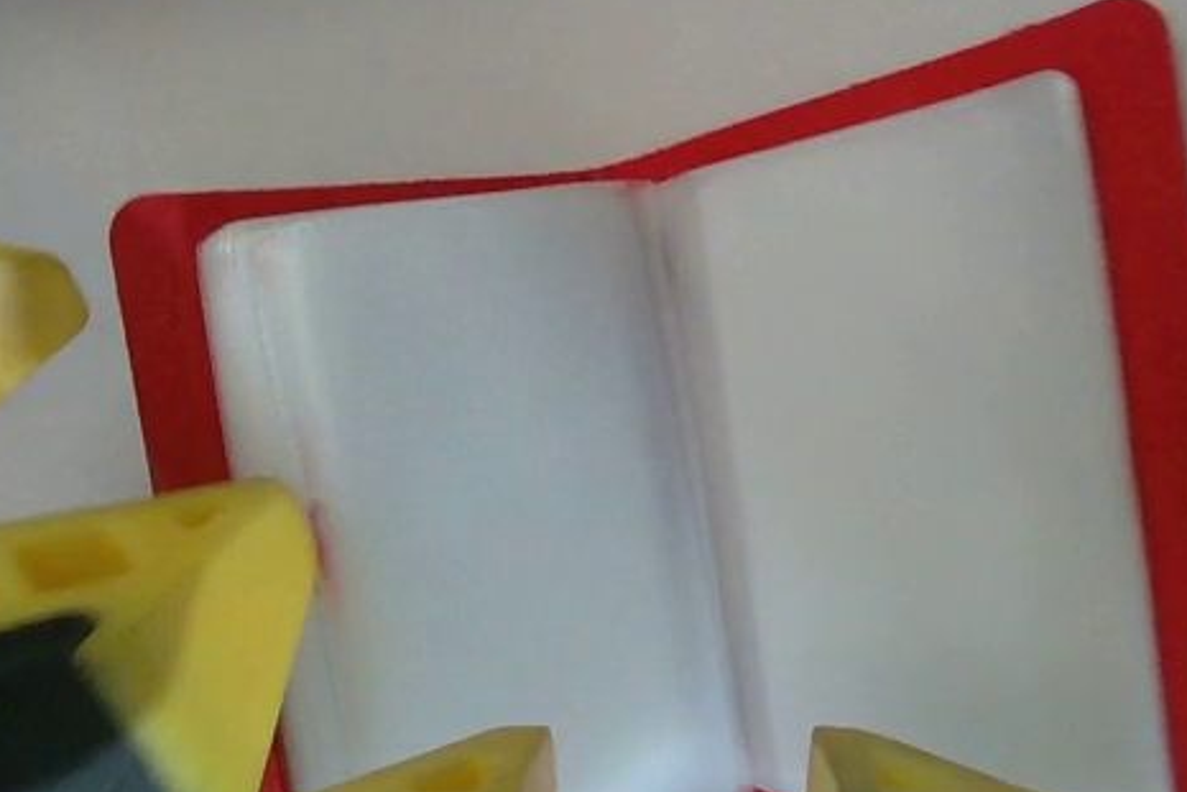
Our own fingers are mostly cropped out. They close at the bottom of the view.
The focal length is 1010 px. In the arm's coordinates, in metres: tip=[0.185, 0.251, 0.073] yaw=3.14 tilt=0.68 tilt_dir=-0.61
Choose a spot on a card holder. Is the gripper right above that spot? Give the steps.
Card holder: at (876, 440)
Where the gripper would land: (916, 614)
Gap right in the picture ~ -0.007 m
Gap up in the picture ~ 0.025 m
Picture right, in the arm's axes = (cos(yaw), sin(yaw)) = (cos(3.14), sin(3.14)) = (-1.000, 0.002)
Picture up, in the arm's axes = (-sin(yaw), cos(yaw)) = (-0.002, -1.000)
Move = gap right * picture right + gap up * picture up = -0.007 * (-1.000, 0.002) + 0.025 * (-0.002, -1.000) = (0.007, -0.025) m
Target = tip + move = (0.185, 0.251) + (0.007, -0.025) = (0.192, 0.226) m
Distance to move = sqrt(0.007**2 + (-0.025)**2) = 0.026 m
Lined up (within 0.02 m)? 0.026 >= 0.02, so no
